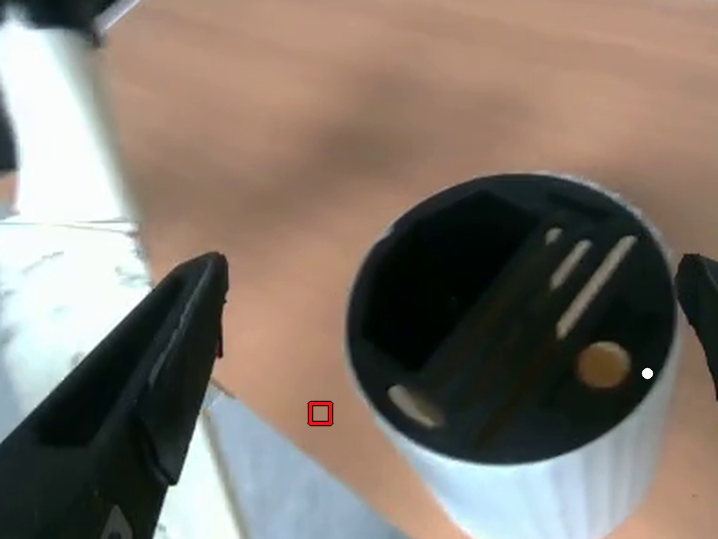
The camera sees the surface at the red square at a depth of 49.1 cm.
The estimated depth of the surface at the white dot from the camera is 21.8 cm.
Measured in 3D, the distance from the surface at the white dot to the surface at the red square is 31.7 cm.
